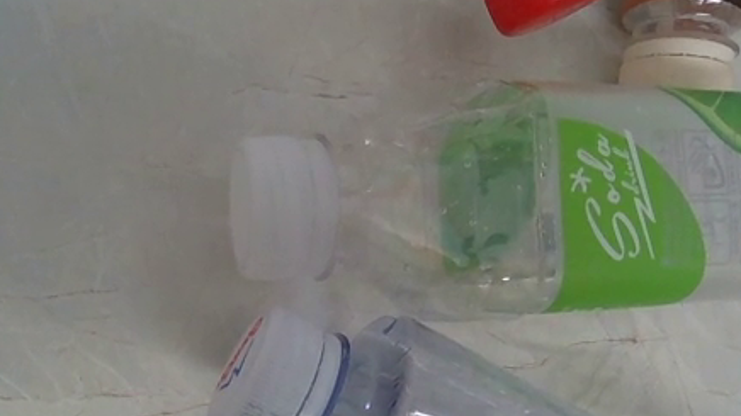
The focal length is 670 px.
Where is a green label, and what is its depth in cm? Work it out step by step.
Pixel: (634, 243)
Endpoints: (628, 304), (634, 144)
Apparent size = √((634 − 628)² + (304 − 144)²) = 160 px
Physical size ≈ 3.6 cm
Depth = focal length × physical size ÷ apparent size = 670 × 3.6 ÷ 160 = 15.1 cm
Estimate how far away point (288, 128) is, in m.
0.183
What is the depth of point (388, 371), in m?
0.145
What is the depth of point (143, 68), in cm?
17.1
